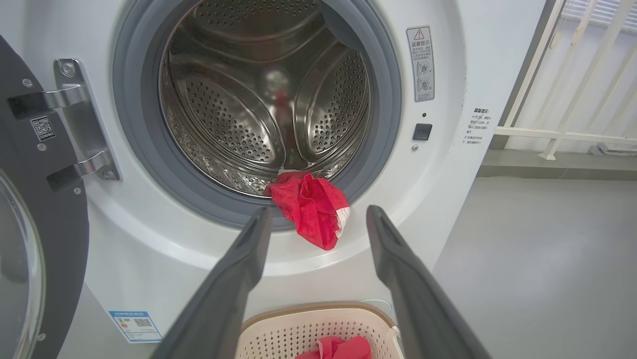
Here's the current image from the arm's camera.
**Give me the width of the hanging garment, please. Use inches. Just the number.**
3.0

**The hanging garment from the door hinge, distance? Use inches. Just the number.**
11.4

